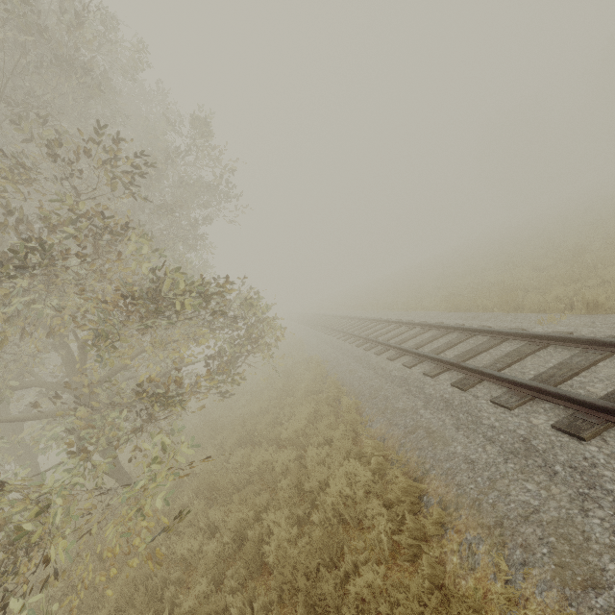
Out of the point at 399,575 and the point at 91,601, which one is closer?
the point at 399,575

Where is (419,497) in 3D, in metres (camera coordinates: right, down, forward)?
(1.57, 2.66, 4.31)

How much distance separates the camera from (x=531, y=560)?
2.79 metres

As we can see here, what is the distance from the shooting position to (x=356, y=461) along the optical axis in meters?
5.42

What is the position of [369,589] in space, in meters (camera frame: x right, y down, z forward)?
(0.67, 3.05, 3.32)

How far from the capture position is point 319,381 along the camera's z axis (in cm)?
1121

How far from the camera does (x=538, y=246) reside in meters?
18.4

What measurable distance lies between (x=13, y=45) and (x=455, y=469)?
33.8ft

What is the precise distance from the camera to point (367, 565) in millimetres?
3738

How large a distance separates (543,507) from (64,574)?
624 cm

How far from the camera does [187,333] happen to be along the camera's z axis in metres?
8.66

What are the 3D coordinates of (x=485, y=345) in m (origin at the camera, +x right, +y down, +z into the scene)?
(4.08, 0.87, 7.04)

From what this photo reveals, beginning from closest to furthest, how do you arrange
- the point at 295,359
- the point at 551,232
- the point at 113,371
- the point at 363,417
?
1. the point at 363,417
2. the point at 113,371
3. the point at 295,359
4. the point at 551,232

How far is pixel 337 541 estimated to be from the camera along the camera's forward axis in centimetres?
441

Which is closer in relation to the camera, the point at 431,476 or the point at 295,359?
the point at 431,476

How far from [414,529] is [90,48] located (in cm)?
1156

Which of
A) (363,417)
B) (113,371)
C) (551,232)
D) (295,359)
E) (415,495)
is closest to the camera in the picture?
(415,495)

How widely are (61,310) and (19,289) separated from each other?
593 mm

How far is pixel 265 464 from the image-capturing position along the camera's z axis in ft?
22.2

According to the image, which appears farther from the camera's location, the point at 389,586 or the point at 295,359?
the point at 295,359

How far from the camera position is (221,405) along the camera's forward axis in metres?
13.0

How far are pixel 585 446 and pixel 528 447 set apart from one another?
0.58 metres
